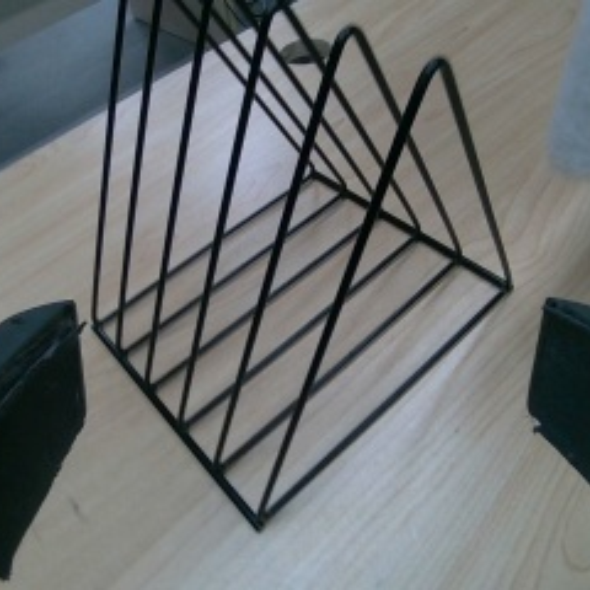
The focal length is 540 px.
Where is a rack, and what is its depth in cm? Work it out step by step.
Location: (301, 298)
Edges: (98, 250), (509, 285)
Span in pixels = sqrt((509 - 98)^2 + (285 - 250)^2) = 412 px
Real span ≈ 26.4 cm
Distance = focal length * real span / span in pixels = 540 * 26.4 / 412 = 34.6 cm
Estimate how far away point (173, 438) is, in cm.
27.7
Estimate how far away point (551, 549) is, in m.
0.220
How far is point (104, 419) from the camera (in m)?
0.290
